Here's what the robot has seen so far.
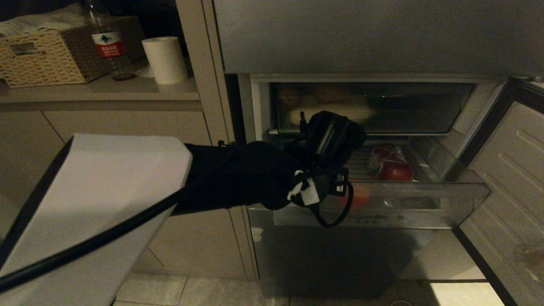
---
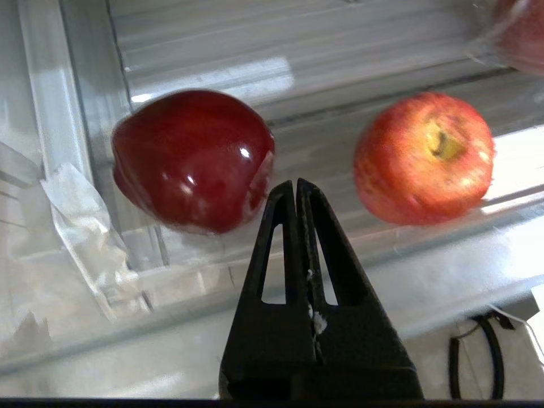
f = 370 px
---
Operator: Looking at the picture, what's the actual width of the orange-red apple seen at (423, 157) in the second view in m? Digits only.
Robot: 0.071
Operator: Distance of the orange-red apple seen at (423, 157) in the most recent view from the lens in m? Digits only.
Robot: 0.186
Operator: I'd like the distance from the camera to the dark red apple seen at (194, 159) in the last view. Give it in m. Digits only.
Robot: 0.177
